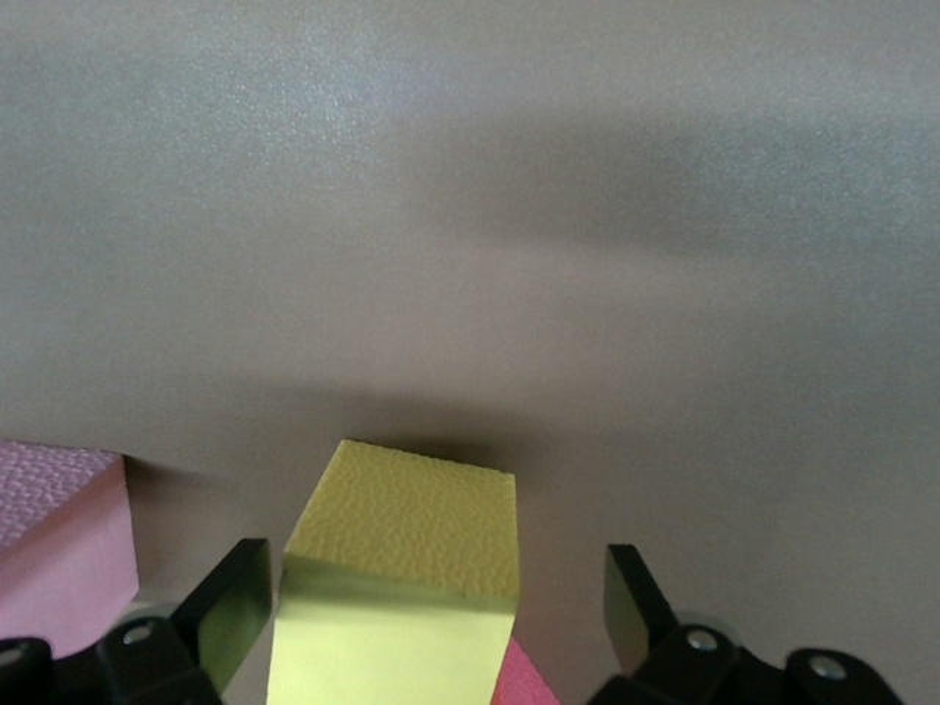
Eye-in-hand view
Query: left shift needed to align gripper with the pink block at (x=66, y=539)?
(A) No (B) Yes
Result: (B) Yes
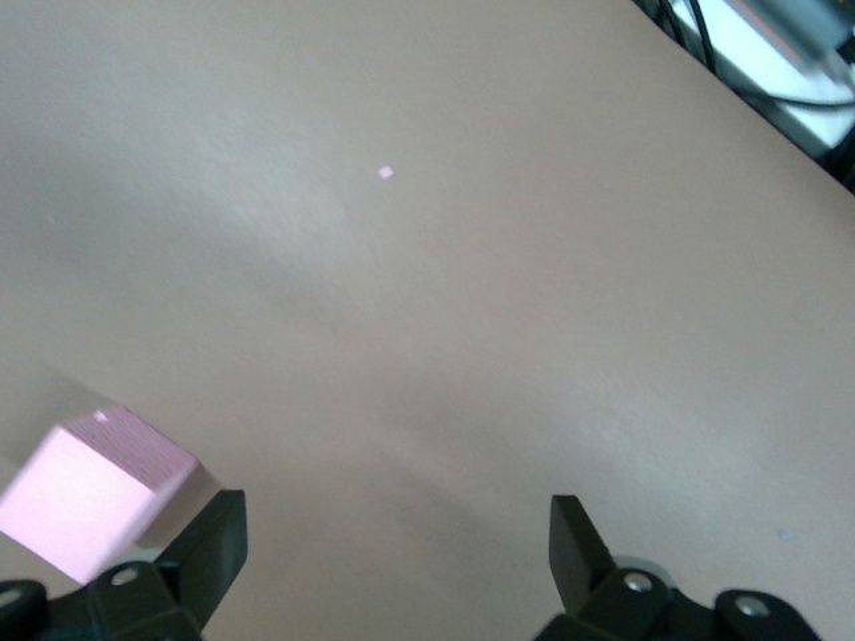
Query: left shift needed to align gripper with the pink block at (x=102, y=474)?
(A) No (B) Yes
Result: (B) Yes
